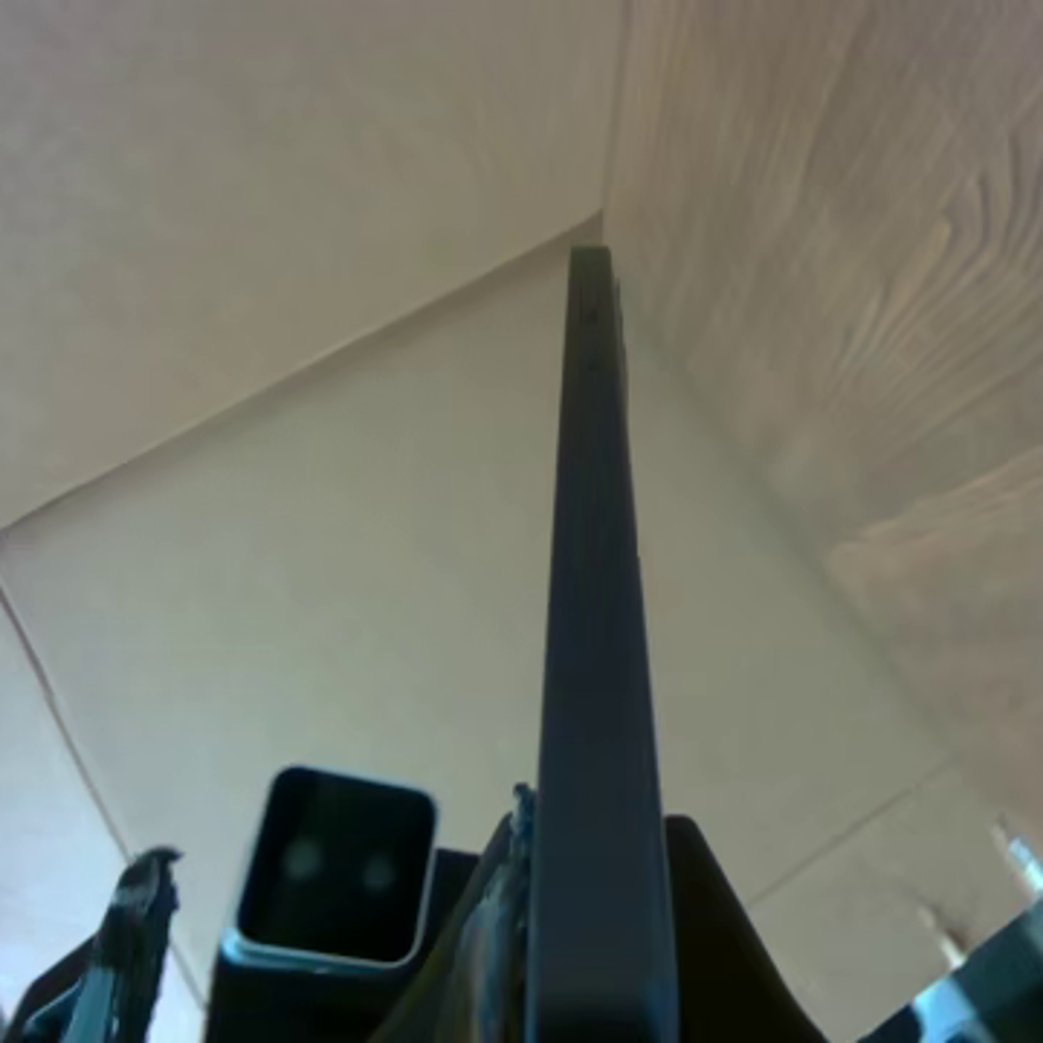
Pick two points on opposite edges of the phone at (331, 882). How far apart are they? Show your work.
Actual size ≈ 4.3 cm
Edges: (317, 972), (349, 778)
Apparent size = sqrt((349 - 317)^2 + (972 - 778)^2) = 197 px
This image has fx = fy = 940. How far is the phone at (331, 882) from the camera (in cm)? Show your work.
Distance = focal length * actual size / apparent size = 940 * 4.3 / 197 = 20.5 cm
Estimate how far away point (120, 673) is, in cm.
80.0
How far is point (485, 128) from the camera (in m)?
0.646
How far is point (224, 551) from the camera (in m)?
0.827
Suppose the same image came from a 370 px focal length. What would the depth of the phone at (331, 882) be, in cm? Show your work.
Distance = focal length * actual size / apparent size = 370 * 4.3 / 197 = 8.1 cm
